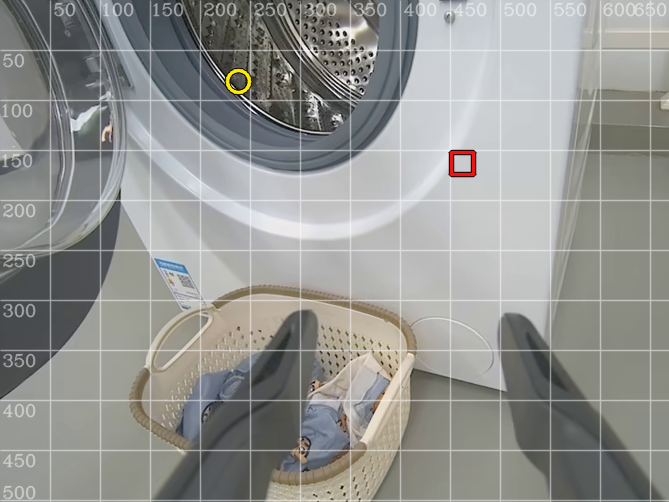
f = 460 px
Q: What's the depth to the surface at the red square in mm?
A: about 384 millimeters
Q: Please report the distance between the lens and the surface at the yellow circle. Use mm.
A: about 572 millimeters
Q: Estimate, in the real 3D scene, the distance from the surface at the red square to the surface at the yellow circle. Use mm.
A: about 316 millimeters
